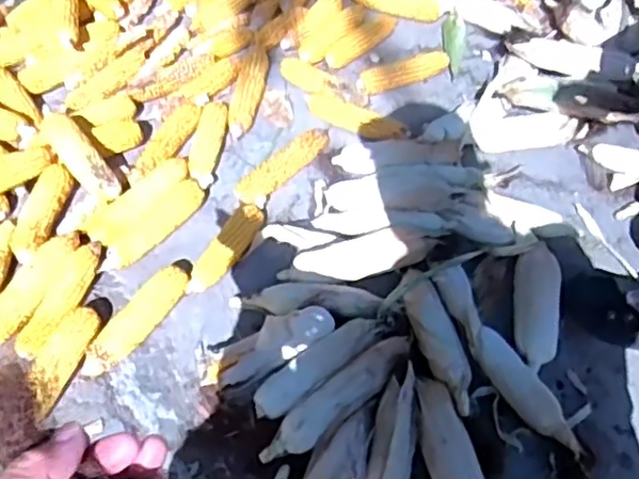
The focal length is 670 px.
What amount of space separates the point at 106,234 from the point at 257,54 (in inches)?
19.67

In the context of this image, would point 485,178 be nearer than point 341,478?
No

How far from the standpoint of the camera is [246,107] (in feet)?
4.108

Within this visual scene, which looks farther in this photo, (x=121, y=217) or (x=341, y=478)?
(x=121, y=217)

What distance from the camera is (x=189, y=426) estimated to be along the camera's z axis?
3.026ft

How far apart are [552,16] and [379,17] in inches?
14.23

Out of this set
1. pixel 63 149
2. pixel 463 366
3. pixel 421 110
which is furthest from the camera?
pixel 421 110

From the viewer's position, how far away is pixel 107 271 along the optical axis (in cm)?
105.3

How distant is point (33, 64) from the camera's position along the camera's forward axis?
1.323m

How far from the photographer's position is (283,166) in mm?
1156

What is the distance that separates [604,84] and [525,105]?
168 millimetres

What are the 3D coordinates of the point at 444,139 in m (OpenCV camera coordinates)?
(0.223, -0.179, 1.182)

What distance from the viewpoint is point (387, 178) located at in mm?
1119

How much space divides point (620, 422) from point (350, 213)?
1.666 feet

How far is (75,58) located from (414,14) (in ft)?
2.326

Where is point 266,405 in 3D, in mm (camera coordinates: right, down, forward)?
(-71, 223, 902)

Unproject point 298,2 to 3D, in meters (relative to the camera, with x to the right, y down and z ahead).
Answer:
(-0.047, -0.521, 1.461)

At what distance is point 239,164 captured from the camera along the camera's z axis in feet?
3.971

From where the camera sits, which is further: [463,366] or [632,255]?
[632,255]

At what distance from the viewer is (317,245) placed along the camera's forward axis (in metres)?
1.076

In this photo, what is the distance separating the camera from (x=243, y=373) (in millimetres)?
912

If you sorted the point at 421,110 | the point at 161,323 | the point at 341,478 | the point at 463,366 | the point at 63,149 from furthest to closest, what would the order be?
the point at 421,110, the point at 63,149, the point at 161,323, the point at 463,366, the point at 341,478

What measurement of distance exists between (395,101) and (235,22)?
391mm
